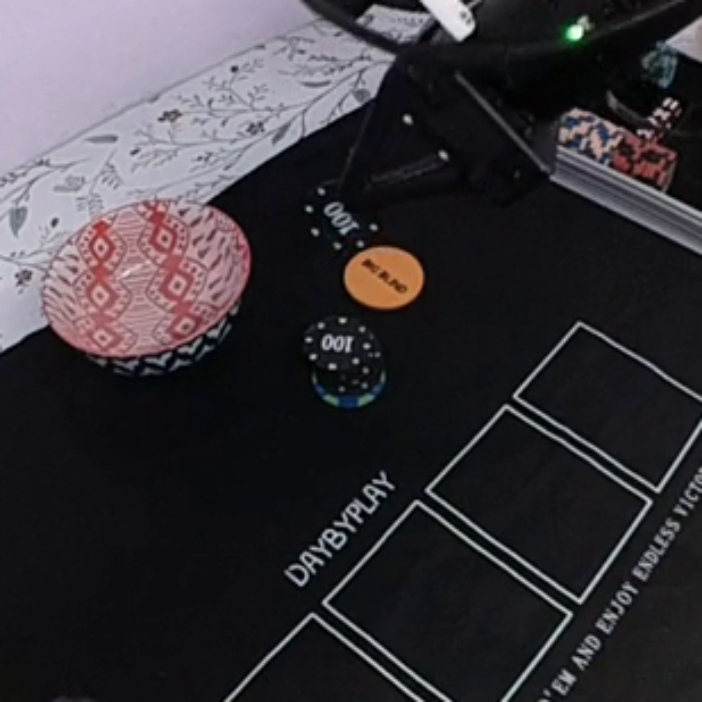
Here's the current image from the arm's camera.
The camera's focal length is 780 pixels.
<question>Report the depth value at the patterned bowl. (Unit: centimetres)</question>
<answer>44.9</answer>
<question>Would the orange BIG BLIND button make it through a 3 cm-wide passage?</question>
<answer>no</answer>
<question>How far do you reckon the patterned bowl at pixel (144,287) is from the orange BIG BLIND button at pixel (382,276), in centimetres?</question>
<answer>14.5</answer>
